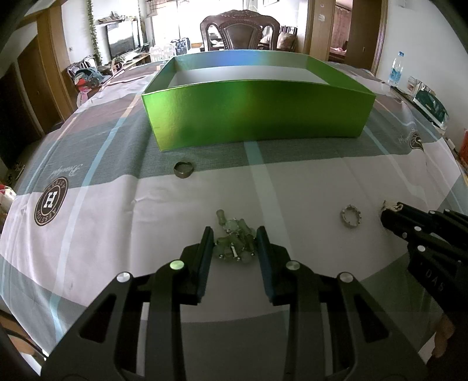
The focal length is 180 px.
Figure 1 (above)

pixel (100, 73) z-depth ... 194.7 cm
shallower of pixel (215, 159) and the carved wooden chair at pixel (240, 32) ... Pixel (215, 159)
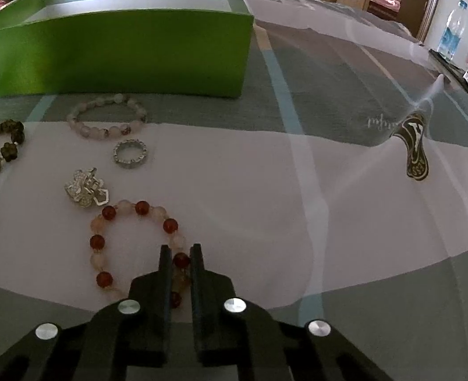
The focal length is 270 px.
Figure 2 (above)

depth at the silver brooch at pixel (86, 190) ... 13.6 cm
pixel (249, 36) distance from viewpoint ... 17.5 cm
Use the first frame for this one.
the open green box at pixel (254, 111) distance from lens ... 17.0 cm
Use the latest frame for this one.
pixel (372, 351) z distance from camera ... 11.3 cm
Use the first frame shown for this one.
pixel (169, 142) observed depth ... 18.3 cm
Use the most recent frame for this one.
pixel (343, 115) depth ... 23.8 cm
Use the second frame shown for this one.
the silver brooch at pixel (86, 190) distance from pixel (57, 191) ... 2.3 cm
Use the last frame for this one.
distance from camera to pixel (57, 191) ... 13.9 cm
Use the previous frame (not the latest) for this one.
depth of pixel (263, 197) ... 15.4 cm
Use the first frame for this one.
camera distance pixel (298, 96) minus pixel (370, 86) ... -25.4 cm
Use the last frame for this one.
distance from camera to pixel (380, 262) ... 14.8 cm
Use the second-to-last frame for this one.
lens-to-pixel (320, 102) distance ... 16.6 cm
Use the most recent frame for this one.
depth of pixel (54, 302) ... 10.2 cm
